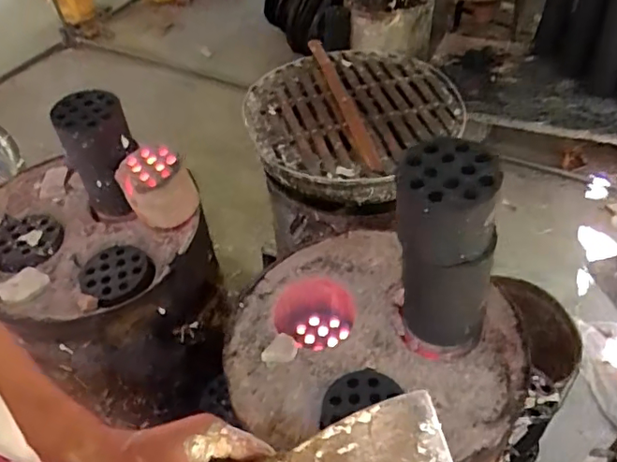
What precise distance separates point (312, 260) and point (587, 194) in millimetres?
1735

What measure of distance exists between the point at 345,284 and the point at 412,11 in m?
1.805

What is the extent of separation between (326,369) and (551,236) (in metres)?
1.521

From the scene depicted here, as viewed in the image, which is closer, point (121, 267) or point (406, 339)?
point (406, 339)

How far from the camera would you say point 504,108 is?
1.984 meters

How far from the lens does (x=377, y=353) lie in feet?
2.291

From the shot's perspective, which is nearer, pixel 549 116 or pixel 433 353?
pixel 433 353

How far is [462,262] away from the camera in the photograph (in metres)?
0.557

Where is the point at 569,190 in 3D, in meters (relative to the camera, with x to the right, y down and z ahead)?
(1.022, -0.159, 2.151)

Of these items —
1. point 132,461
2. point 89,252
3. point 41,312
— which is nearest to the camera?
point 132,461

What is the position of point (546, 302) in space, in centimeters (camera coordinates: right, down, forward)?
(55.5, 16.7, 128.5)

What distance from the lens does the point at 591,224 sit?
198.8cm

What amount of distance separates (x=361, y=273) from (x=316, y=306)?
9.5 cm

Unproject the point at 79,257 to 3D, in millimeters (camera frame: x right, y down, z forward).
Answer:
(-350, 41, 865)

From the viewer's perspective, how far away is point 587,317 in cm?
169.2

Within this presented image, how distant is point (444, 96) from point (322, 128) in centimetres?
23.1

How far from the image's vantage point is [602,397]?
1475 mm

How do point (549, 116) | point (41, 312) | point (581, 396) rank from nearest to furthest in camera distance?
point (41, 312) → point (581, 396) → point (549, 116)

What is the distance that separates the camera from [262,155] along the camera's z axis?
3.080ft

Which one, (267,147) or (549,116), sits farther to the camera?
(549,116)

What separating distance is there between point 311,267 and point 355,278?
0.218 feet

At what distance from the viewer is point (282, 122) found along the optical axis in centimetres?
96.1

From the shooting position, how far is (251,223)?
1851 mm
